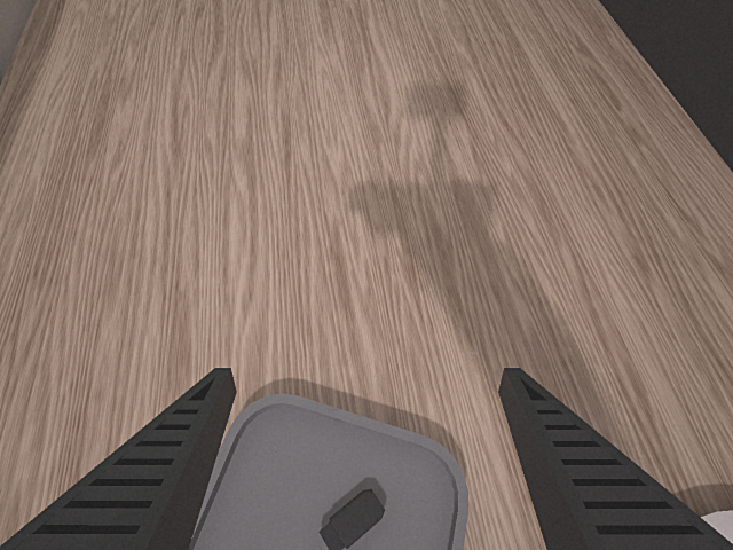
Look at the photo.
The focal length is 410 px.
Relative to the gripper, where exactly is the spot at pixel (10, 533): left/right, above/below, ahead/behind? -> 0.268 m left, 0.237 m down, 0.073 m forward
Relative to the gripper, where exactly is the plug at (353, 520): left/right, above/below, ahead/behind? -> 0.010 m left, 0.228 m down, 0.078 m forward
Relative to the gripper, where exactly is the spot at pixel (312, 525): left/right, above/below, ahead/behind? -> 0.042 m left, 0.239 m down, 0.080 m forward
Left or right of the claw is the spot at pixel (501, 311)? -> Right
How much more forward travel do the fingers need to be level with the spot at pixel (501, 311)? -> Roughly 0.244 m
